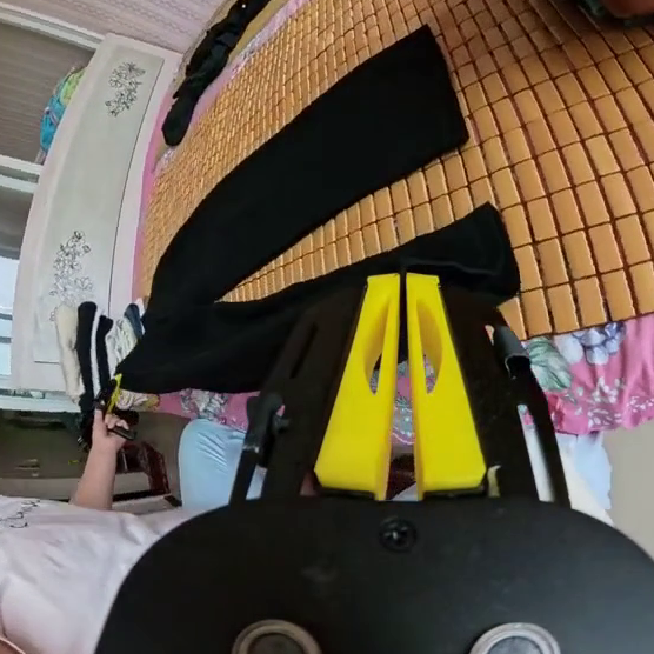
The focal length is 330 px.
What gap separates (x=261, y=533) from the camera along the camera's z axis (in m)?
0.052

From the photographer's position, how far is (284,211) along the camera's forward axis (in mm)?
468

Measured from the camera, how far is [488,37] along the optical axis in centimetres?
23.6

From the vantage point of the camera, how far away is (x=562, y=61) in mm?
182

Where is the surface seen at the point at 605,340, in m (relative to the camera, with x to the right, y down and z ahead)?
(0.203, 0.018, 0.188)

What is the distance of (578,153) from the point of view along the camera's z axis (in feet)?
0.616

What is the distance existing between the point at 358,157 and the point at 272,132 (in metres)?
0.270

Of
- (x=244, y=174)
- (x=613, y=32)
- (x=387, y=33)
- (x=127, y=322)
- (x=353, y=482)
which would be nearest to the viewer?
(x=353, y=482)

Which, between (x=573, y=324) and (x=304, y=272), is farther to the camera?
(x=304, y=272)

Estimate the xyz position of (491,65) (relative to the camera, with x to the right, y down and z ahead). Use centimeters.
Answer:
(15.7, -26.4, 23.6)

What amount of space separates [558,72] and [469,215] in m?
0.168

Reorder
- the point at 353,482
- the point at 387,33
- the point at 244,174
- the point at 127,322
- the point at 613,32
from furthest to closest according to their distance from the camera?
the point at 127,322, the point at 244,174, the point at 387,33, the point at 613,32, the point at 353,482

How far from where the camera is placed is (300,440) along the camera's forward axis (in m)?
0.071

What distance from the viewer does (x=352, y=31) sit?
0.397 metres

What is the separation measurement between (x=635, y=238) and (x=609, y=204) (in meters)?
0.034

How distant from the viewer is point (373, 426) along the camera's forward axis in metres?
0.071

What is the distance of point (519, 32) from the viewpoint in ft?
0.684

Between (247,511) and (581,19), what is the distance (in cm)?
42.2

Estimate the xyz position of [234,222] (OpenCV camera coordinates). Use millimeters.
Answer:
(-172, -181, 573)

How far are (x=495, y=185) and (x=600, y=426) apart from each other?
0.235 meters

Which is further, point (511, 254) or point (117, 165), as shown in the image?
point (117, 165)

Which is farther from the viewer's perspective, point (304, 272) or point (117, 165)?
point (117, 165)

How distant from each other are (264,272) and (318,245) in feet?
0.427
